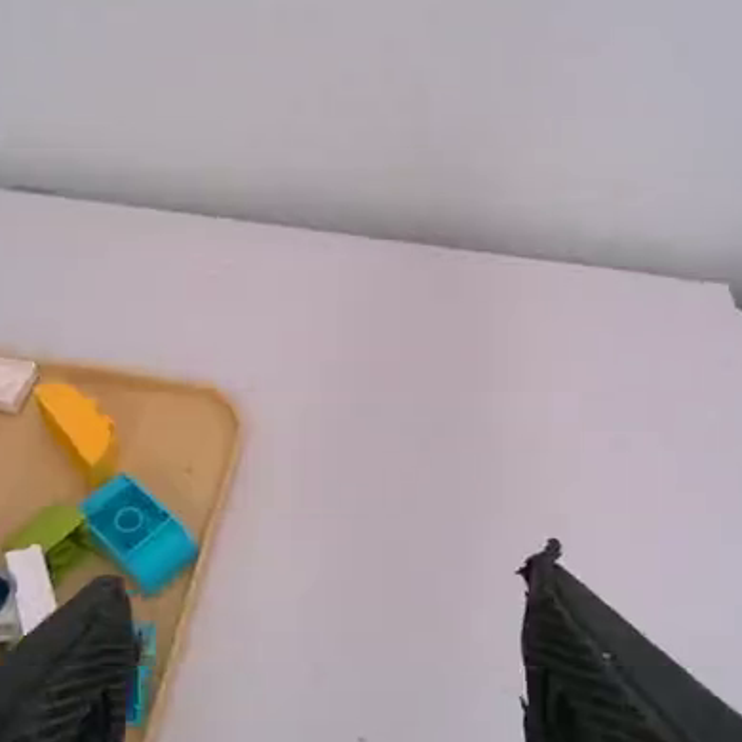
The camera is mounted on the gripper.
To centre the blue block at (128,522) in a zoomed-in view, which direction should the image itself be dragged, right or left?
Right
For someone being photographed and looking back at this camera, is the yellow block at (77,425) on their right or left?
Right
